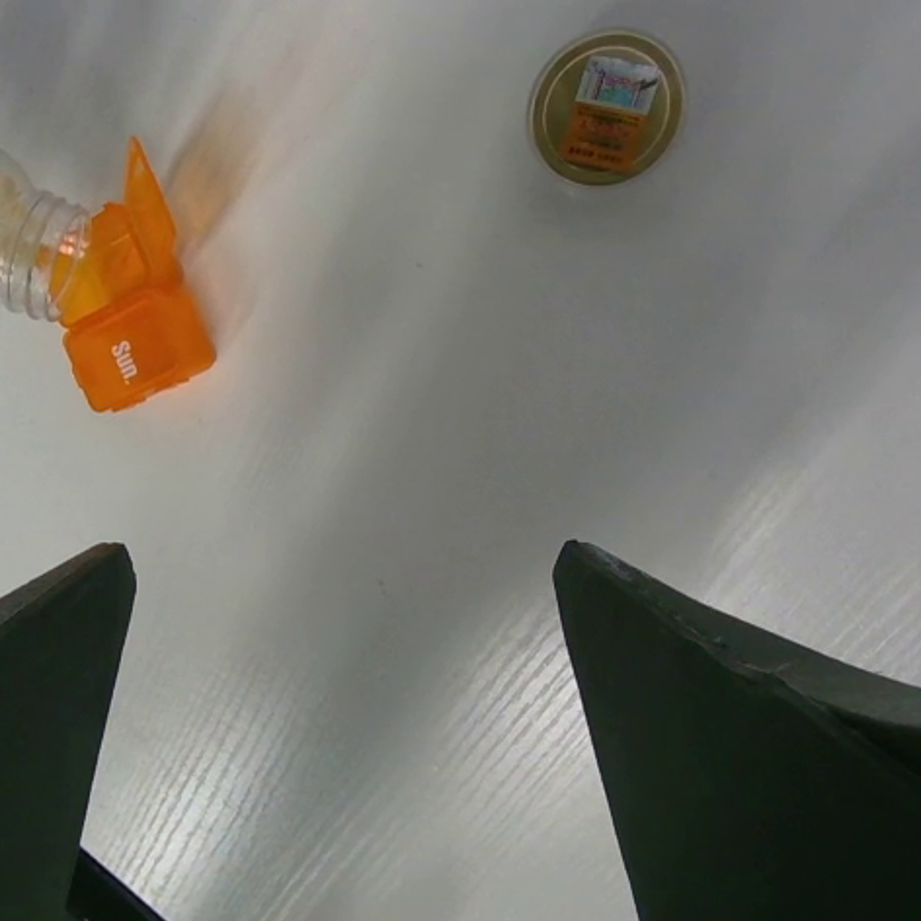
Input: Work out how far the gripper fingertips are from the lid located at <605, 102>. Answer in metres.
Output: 0.135 m
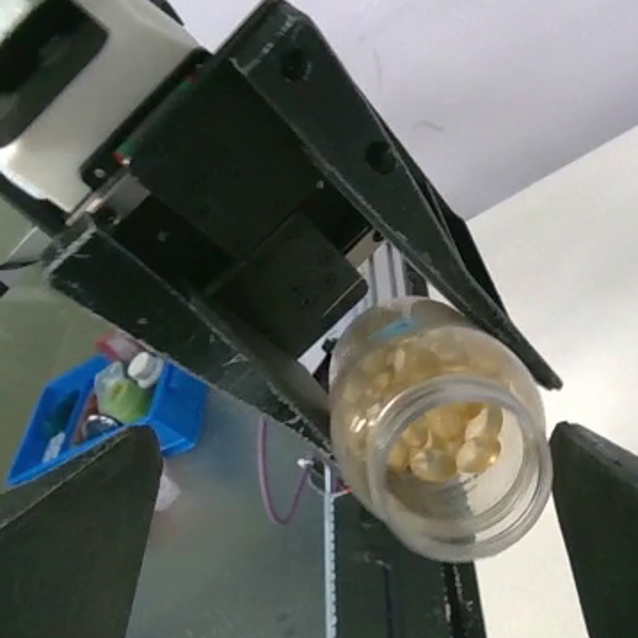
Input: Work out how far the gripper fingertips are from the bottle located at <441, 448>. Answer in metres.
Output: 0.019 m
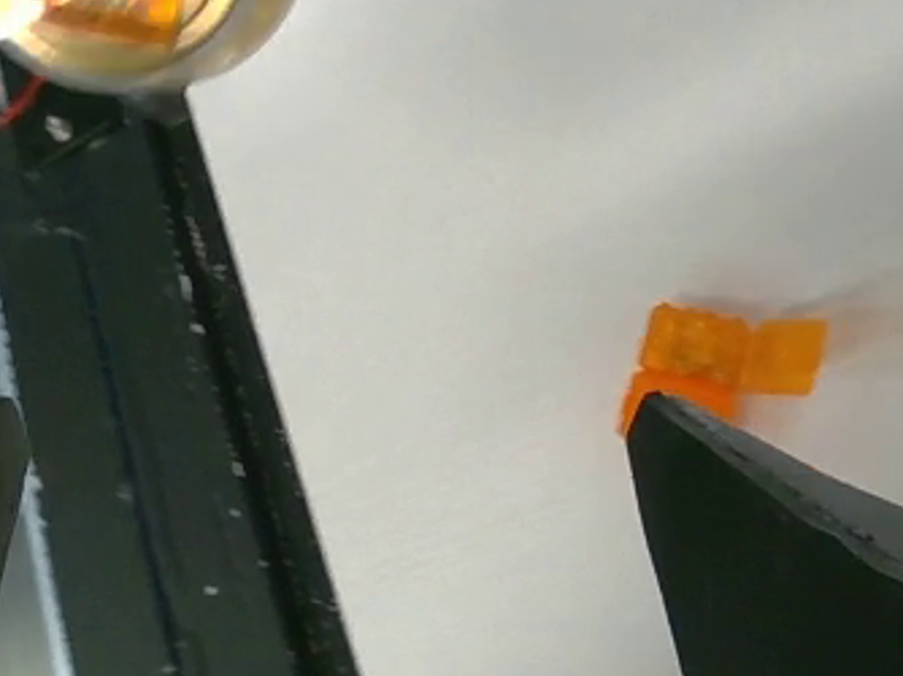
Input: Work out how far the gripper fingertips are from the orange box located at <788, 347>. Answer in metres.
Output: 0.286 m
